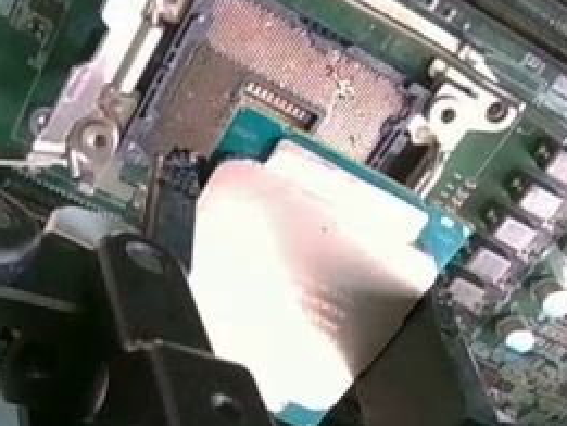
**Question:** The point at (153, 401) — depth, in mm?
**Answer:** About 83 millimeters

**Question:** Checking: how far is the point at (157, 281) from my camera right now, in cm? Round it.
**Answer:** About 11 centimeters

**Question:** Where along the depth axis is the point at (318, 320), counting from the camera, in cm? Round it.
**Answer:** About 15 centimeters

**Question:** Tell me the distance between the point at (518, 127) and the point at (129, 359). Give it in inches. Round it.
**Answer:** About 6 inches

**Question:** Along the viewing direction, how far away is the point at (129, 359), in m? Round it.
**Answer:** About 0.09 meters

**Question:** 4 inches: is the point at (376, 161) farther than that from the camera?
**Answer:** Yes

